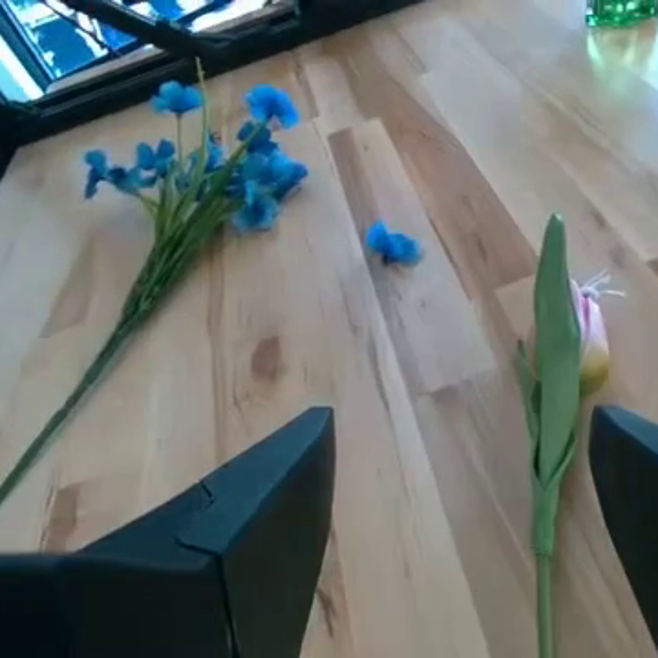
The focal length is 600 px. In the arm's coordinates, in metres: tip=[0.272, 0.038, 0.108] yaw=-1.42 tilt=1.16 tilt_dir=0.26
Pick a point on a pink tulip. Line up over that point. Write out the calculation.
Pink tulip: at (560, 366)
Spot straight below the gripper: (548, 643)
Error right in the picture ≈ 0.021 m
Error up in the picture ≈ 0.088 m
Picture right, in the arm's axes = (cos(yaw), sin(yaw)) = (cos(-1.42), sin(-1.42)) = (0.150, -0.989)
Picture up, in the arm's axes = (-sin(yaw), cos(yaw)) = (0.989, 0.150)
Move = error right * picture right + error up * picture up = 0.021 * (0.150, -0.989) + 0.088 * (0.989, 0.150) = (0.090, -0.008) m
Target = tip + move = (0.272, 0.038) + (0.090, -0.008) = (0.362, 0.030) m
Distance to move = sqrt(0.090^2 + (-0.008)^2) = 0.090 m
Lined up before moving (within 0.02 m)? 0.090 >= 0.02, so no
